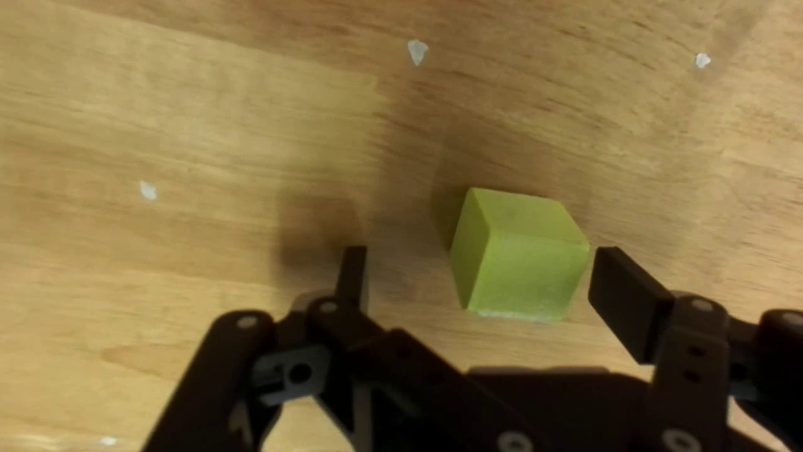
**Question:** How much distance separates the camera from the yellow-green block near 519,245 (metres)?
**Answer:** About 0.134 metres.

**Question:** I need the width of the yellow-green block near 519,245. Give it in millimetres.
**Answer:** It measures about 44 millimetres.

